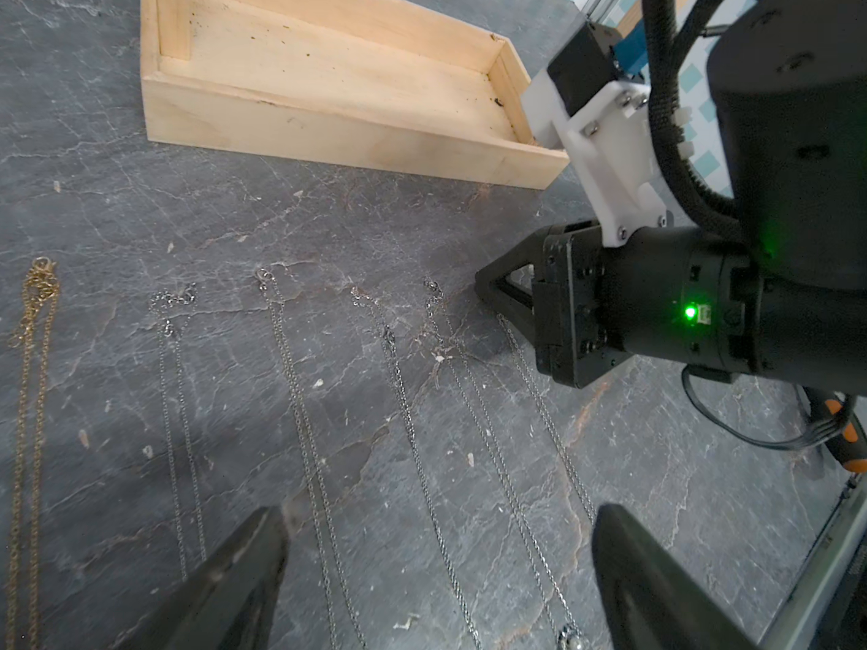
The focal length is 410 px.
- forward distance from the fingertips along the gripper's axis to the pendant @ column 570, row 641: 5 cm
- lateral correction for the pendant @ column 570, row 641: right
